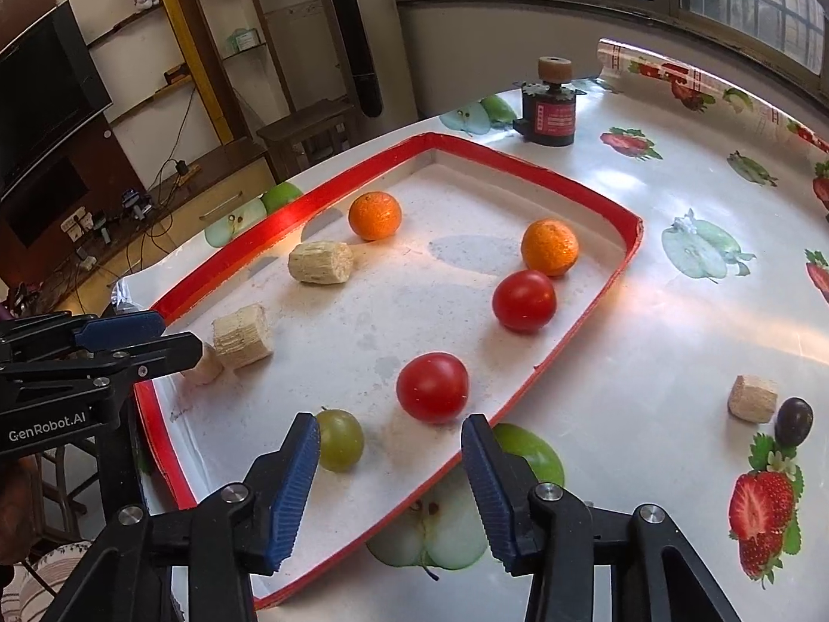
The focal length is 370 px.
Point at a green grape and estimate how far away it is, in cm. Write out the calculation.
Location: (340, 440)
Edge pixels: (339, 409), (343, 473)
Span in pixels = sqrt((343 - 339)**2 + (473 - 409)**2) = 64 px
Physical span ~ 2.8 cm
Distance from the camera = focal length * physical span / span in pixels = 370 * 2.8 / 64 = 16.2 cm
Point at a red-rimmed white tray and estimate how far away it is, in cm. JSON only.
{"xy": [458, 315], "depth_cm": 20.4}
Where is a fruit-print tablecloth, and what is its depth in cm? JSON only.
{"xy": [677, 334], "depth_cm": 16.8}
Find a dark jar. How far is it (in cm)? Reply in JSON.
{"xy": [548, 116], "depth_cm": 28.9}
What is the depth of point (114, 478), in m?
0.169
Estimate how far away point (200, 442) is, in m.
0.183
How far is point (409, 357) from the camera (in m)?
0.193
